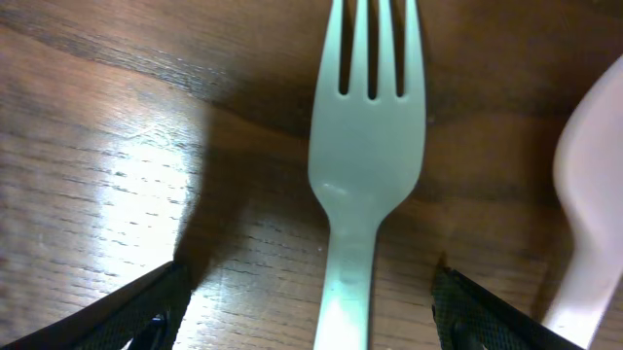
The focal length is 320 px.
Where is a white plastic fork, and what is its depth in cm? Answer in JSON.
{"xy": [366, 140], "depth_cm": 7.7}
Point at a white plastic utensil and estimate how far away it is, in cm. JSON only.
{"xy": [589, 154], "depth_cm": 7.7}
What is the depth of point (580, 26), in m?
0.072
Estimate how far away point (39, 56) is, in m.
0.076
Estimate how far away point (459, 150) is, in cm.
8.3
